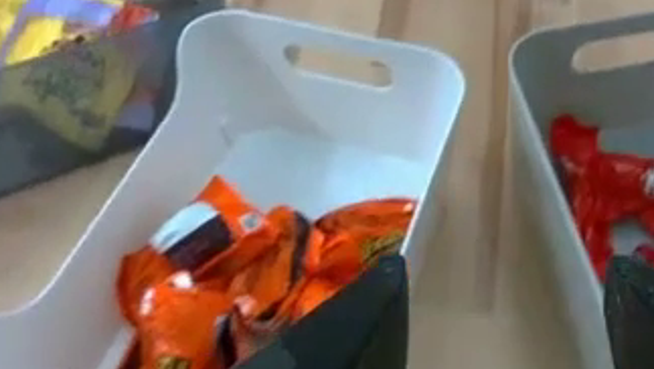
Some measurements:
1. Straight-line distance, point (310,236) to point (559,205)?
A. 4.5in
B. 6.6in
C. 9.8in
A. 4.5in
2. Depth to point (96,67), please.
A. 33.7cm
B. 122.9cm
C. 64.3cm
A. 33.7cm
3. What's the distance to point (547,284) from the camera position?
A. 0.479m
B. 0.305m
B. 0.305m
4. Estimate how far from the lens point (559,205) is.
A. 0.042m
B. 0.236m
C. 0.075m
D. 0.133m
B. 0.236m
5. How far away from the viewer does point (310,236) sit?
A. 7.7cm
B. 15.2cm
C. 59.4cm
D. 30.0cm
D. 30.0cm
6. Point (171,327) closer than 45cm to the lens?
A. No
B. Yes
B. Yes
